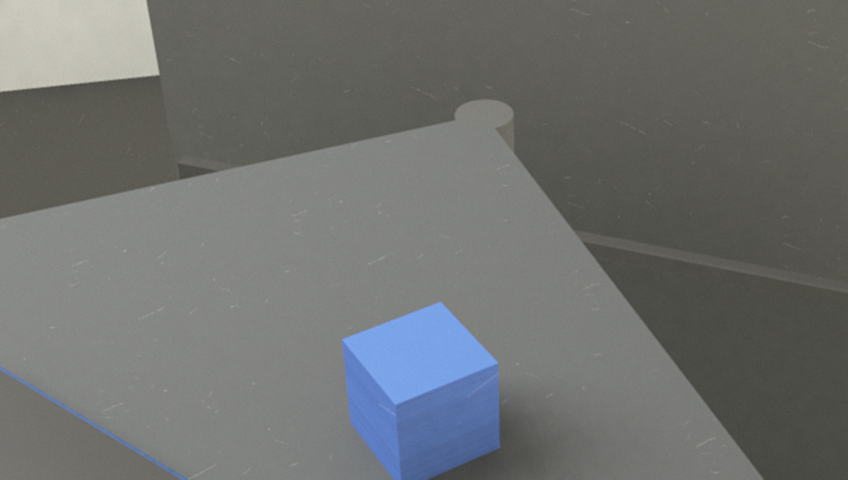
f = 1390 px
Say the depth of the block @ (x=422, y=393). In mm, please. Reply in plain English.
The distance between the camera and the block @ (x=422, y=393) comes out to 328 millimeters.
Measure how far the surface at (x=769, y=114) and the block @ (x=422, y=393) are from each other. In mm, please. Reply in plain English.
The distance from the surface at (x=769, y=114) to the block @ (x=422, y=393) is 540 millimeters.
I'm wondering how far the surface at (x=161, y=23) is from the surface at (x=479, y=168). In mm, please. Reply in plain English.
The straight-line distance between the surface at (x=479, y=168) and the surface at (x=161, y=23) is 554 millimeters.
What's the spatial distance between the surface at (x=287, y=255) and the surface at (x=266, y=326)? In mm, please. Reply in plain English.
The 3D distance between the surface at (x=287, y=255) and the surface at (x=266, y=326) comes to 34 millimeters.
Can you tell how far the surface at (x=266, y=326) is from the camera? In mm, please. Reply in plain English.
Along the camera's viewing axis, the surface at (x=266, y=326) is 397 millimeters out.
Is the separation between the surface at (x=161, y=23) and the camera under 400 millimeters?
nope
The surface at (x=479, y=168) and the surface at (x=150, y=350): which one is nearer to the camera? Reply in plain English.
Of the surface at (x=479, y=168) and the surface at (x=150, y=350), the lower depth value goes to the surface at (x=150, y=350).
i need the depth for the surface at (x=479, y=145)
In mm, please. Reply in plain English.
In this image, the depth of the surface at (x=479, y=145) is roughly 471 millimeters.
